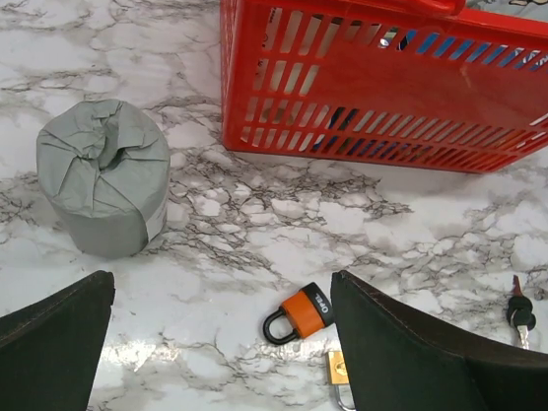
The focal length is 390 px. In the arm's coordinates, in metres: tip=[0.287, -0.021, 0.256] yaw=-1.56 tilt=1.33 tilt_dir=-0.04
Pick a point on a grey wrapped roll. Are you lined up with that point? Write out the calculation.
Grey wrapped roll: at (104, 176)
Spot straight below the gripper: (179, 361)
Gap right in the picture ≈ -0.071 m
Gap up in the picture ≈ 0.117 m
Picture right, in the arm's axes = (cos(yaw), sin(yaw)) = (cos(-1.56), sin(-1.56)) = (0.011, -1.000)
Picture up, in the arm's axes = (-sin(yaw), cos(yaw)) = (1.000, 0.011)
Move = gap right · picture right + gap up · picture up = -0.071 · (0.011, -1.000) + 0.117 · (1.000, 0.011) = (0.116, 0.072) m
Target = tip + move = (0.287, -0.021) + (0.116, 0.072) = (0.403, 0.051) m
Length of the move = √(0.116² + 0.072²) = 0.137 m
Lined up (within 0.02 m)? 0.137 ≥ 0.02, so no
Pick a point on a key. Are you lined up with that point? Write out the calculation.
Key: at (519, 314)
Spot straight below the gripper: (179, 361)
Gap right in the picture ≈ 0.382 m
Gap up in the picture ≈ 0.054 m
Picture right, in the arm's axes = (cos(yaw), sin(yaw)) = (cos(-1.56), sin(-1.56)) = (0.011, -1.000)
Picture up, in the arm's axes = (-sin(yaw), cos(yaw)) = (1.000, 0.011)
Move = gap right · picture right + gap up · picture up = 0.382 · (0.011, -1.000) + 0.054 · (1.000, 0.011) = (0.058, -0.381) m
Target = tip + move = (0.287, -0.021) + (0.058, -0.381) = (0.345, -0.402) m
Length of the move = √(0.058² + (-0.381)²) = 0.385 m
Lined up (within 0.02 m)? 0.385 ≥ 0.02, so no
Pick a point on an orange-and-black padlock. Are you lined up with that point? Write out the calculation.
Orange-and-black padlock: at (299, 314)
Spot straight below the gripper: (179, 361)
Gap right in the picture ≈ 0.113 m
Gap up in the picture ≈ 0.043 m
Picture right, in the arm's axes = (cos(yaw), sin(yaw)) = (cos(-1.56), sin(-1.56)) = (0.011, -1.000)
Picture up, in the arm's axes = (-sin(yaw), cos(yaw)) = (1.000, 0.011)
Move = gap right · picture right + gap up · picture up = 0.113 · (0.011, -1.000) + 0.043 · (1.000, 0.011) = (0.044, -0.113) m
Target = tip + move = (0.287, -0.021) + (0.044, -0.113) = (0.331, -0.134) m
Length of the move = √(0.044² + (-0.113)²) = 0.121 m
Lined up (within 0.02 m)? 0.121 ≥ 0.02, so no
